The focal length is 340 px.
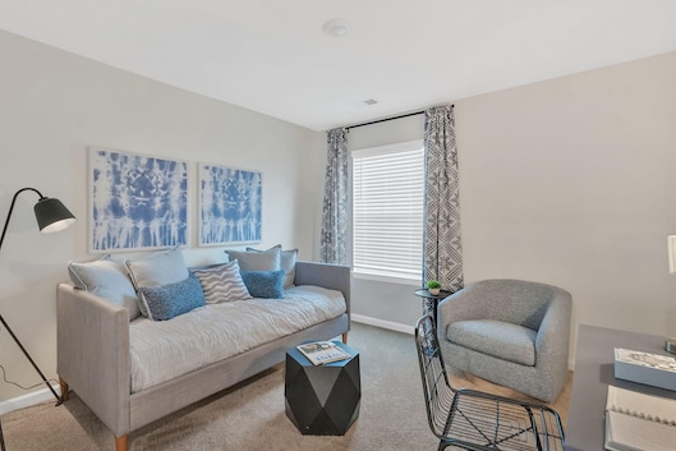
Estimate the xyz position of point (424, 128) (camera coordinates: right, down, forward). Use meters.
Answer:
(0.93, -1.06, 3.74)

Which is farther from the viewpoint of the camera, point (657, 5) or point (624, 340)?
point (657, 5)

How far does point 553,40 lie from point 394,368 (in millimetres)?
2774

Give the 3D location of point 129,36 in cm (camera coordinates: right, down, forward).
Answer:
(-144, -130, 219)

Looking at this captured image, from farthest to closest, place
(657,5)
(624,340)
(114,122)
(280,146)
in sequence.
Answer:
(280,146), (114,122), (657,5), (624,340)

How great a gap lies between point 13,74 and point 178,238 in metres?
1.64

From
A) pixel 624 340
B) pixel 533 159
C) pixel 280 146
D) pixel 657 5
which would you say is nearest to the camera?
pixel 624 340

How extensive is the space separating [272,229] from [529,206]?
2.71 metres

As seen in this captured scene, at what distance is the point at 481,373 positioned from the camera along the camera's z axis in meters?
2.65

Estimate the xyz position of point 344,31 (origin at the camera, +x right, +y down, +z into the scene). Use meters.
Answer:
(0.03, -1.27, 2.20)

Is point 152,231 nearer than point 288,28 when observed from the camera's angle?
No

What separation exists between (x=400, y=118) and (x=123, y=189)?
300cm

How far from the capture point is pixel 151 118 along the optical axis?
2.85m

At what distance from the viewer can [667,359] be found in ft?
4.22

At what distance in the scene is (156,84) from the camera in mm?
2874

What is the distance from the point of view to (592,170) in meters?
2.94

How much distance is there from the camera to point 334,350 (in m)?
2.24

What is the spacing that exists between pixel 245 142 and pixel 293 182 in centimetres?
87

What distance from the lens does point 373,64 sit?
2709 millimetres

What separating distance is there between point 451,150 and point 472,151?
19 centimetres

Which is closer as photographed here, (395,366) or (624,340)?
(624,340)

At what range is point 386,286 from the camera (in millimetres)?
4104

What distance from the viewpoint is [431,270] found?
3621 mm
